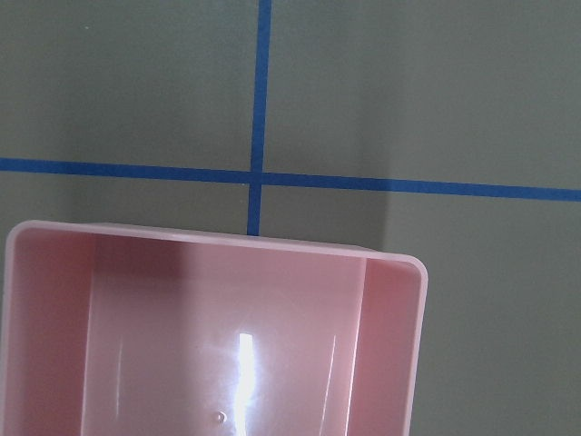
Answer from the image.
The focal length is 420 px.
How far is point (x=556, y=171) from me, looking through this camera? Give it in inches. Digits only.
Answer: 14.2
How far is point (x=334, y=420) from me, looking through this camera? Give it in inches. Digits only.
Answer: 14.2
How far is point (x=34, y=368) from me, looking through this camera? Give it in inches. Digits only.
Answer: 10.7
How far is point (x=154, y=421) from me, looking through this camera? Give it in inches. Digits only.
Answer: 13.8
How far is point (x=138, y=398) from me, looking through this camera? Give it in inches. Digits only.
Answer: 13.8
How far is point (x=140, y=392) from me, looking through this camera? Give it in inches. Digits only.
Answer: 13.7
